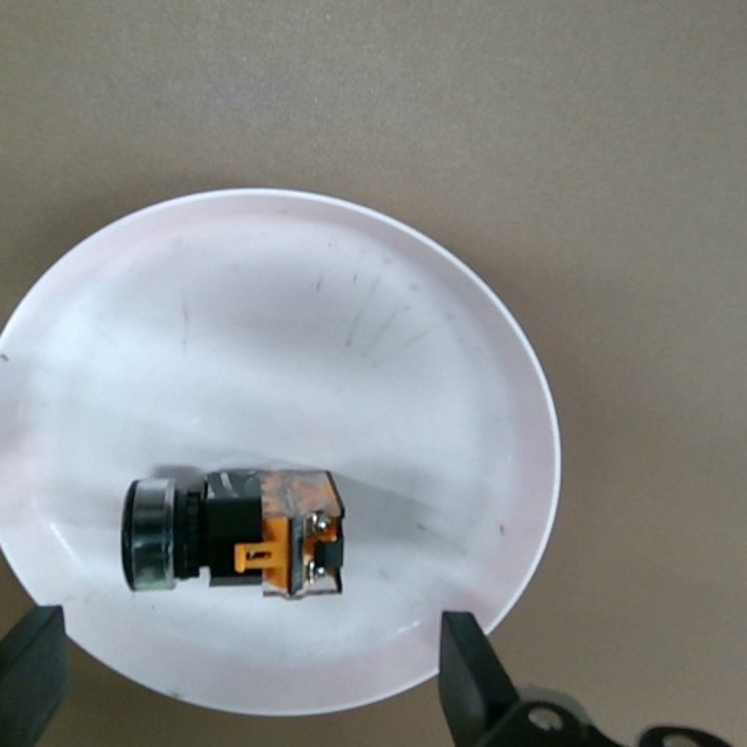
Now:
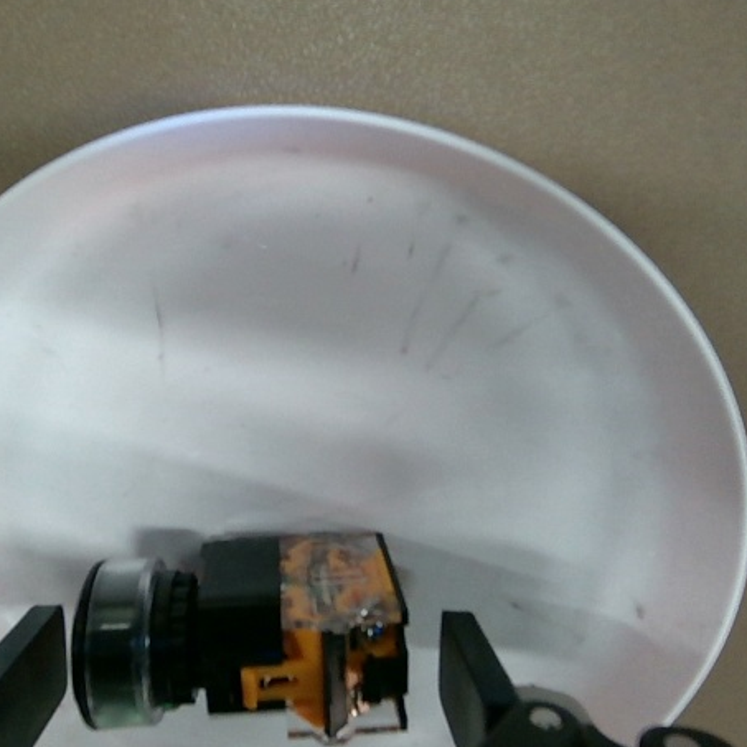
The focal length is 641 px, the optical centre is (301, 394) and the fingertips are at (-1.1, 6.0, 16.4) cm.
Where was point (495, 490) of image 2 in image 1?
[404, 440]
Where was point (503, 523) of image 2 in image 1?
[410, 464]
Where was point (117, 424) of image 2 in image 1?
[150, 388]
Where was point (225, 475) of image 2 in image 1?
[222, 426]
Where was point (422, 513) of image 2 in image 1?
[356, 456]
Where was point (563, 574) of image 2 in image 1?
[449, 502]
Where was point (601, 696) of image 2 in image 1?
[472, 584]
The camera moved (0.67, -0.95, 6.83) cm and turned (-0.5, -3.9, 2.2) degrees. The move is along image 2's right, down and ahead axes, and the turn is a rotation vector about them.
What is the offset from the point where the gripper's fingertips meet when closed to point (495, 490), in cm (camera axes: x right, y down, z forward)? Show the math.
Match in image 1: (404, 440)
Lens distortion: small
Without the rotation = (404, 440) rotated by (0.5, 3.9, -2.2) degrees = (451, 430)
Parallax in y = 430 - 490 = -60 px
Pixels from centre = 430 - 394 = 36 px
Depth = (focal length × move down - pixels from centre × move ahead) / parallax = (641 × (-0.95) - 36 × 6.83) / (-60) = (-608.95 - 245.88) / (-60) = -854.83 / (-60) = 14.2 cm
Right of the camera = (x - centre x) × depth / focal length = (495 - 301) × 14.2 / 641 = 4.3 cm
Down from the camera = (y - centre y) × depth / focal length = (490 - 394) × 14.2 / 641 = 2.1 cm
From the fingertips = (right, down, depth) - fingertips = (4.3, 2.1, 14.2) - (-1.1, 6.0, 16.4) = (5.4, -3.9, -2.2) cm
Would closing now pinch that exact spot? no
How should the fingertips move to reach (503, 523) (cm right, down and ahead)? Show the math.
Match in image 1: (410, 464)
Lens distortion: small
Without the rotation = (410, 464) rotated by (0.5, 3.9, -2.2) degrees = (458, 454)
Parallax in y = 454 - 523 = -69 px
Pixels from centre = 454 - 394 = 60 px
Depth = (focal length × move down - pixels from centre × move ahead) / parallax = (641 × (-0.95) - 60 × 6.83) / (-69) = (-608.95 - 409.8) / (-69) = -1018.75 / (-69) = 14.8 cm
Right of the camera = (x - centre x) × depth / focal length = (503 - 301) × 14.8 / 641 = 4.7 cm
Down from the camera = (y - centre y) × depth / focal length = (523 - 394) × 14.8 / 641 = 3.0 cm
From the fingertips = (right, down, depth) - fingertips = (4.7, 3.0, 14.8) - (-1.1, 6.0, 16.4) = (5.8, -3.0, -1.6) cm
Would closing now pinch that exact spot? no
